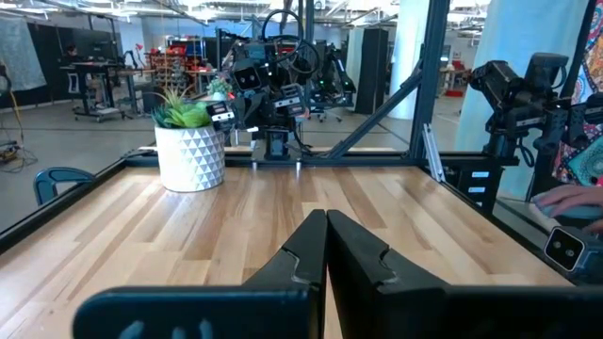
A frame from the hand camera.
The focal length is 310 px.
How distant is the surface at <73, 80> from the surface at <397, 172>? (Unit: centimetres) 590.4 centimetres
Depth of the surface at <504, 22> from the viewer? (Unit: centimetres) 241.7 centimetres
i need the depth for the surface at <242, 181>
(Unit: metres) 0.671 metres
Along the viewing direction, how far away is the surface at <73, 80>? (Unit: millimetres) 4885 millimetres
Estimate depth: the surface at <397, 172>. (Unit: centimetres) 75.0 centimetres
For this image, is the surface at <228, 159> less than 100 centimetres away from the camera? Yep
